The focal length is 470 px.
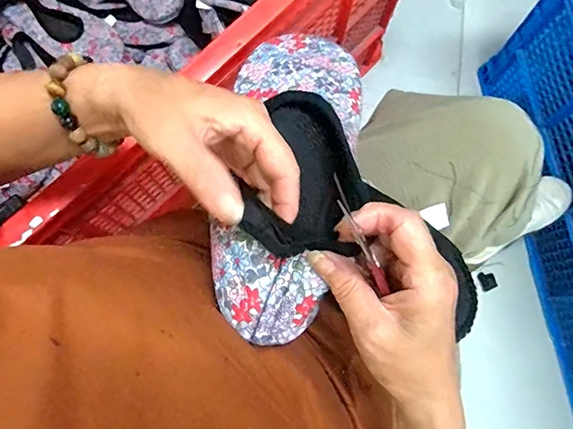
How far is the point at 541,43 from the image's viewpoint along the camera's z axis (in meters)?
0.82

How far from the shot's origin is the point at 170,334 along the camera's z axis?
238mm

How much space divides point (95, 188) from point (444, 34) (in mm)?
932

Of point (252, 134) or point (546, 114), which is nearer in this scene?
point (252, 134)

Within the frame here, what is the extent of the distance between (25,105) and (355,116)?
23.4cm

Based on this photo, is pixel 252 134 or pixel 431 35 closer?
pixel 252 134

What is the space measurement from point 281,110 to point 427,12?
2.913 feet

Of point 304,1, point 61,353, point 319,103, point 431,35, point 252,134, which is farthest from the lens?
point 431,35

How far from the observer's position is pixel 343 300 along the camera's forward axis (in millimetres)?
264

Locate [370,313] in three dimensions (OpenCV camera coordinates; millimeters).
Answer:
(45, 53, 257)

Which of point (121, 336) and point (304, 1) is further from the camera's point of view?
point (304, 1)

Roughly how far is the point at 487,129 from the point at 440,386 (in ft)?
0.75

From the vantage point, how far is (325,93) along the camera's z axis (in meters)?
0.36

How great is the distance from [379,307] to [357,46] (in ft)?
2.31

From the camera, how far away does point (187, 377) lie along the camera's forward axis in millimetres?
232

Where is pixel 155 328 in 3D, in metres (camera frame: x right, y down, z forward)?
(-0.065, 0.056, 0.236)

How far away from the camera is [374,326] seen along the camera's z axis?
10.02 inches

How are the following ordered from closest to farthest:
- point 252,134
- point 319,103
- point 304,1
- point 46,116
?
point 252,134, point 46,116, point 319,103, point 304,1

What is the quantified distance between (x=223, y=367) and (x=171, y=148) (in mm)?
115

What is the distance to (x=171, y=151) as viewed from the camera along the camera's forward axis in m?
0.23

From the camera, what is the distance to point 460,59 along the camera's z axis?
1037mm

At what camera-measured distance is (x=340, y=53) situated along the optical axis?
1.315 ft

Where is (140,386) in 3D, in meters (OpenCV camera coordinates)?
(-0.067, 0.079, 0.220)
